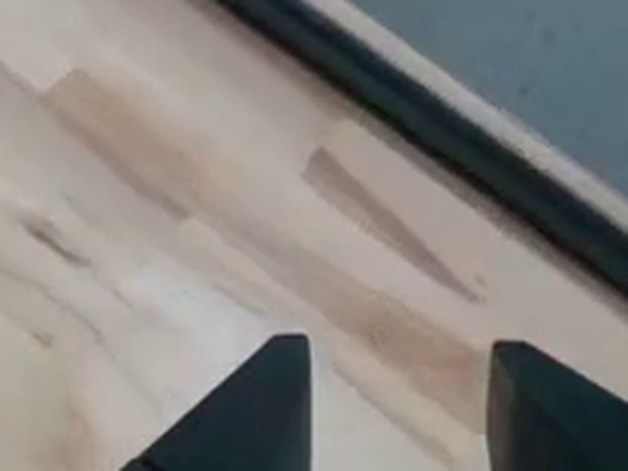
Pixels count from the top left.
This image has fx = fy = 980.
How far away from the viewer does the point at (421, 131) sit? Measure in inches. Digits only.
18.7
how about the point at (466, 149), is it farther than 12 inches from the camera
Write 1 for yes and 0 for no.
1
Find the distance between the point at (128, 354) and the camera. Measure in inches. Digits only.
16.8
